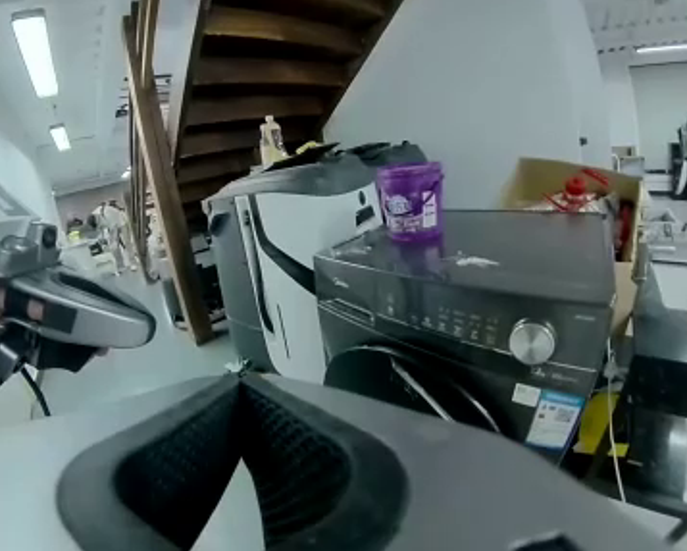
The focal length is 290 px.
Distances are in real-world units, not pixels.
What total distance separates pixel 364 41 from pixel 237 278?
1856mm

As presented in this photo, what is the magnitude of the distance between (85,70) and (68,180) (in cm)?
181.5

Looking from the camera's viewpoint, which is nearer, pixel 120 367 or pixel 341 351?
pixel 341 351

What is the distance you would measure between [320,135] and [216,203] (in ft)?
4.896

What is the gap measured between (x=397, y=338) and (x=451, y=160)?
1.542 metres

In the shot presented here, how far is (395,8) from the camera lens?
1524 millimetres

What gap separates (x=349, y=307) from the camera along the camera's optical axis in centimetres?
70.7

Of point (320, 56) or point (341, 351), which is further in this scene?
point (320, 56)

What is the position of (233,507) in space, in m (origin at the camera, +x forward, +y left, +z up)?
(0.932, 0.348, -0.919)

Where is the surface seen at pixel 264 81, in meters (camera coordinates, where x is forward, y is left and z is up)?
(1.488, 0.411, 1.178)

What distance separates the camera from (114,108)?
266.3 cm

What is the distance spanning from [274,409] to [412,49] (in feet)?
7.142

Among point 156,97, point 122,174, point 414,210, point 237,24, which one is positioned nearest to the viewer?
point 414,210

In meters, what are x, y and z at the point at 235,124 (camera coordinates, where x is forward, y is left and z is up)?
(1.786, 0.715, 1.085)

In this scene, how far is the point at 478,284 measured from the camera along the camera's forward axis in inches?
19.45

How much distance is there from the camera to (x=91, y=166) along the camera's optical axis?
2.901 m

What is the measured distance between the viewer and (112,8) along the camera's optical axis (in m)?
1.146

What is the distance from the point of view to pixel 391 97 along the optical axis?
183.4cm

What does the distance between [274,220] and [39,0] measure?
231.4cm

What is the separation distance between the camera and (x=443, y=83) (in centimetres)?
161.9

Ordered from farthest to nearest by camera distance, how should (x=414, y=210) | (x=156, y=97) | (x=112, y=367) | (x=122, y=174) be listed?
(x=122, y=174) → (x=112, y=367) → (x=156, y=97) → (x=414, y=210)

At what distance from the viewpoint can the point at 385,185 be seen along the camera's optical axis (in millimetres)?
745

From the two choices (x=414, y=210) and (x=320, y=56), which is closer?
(x=414, y=210)
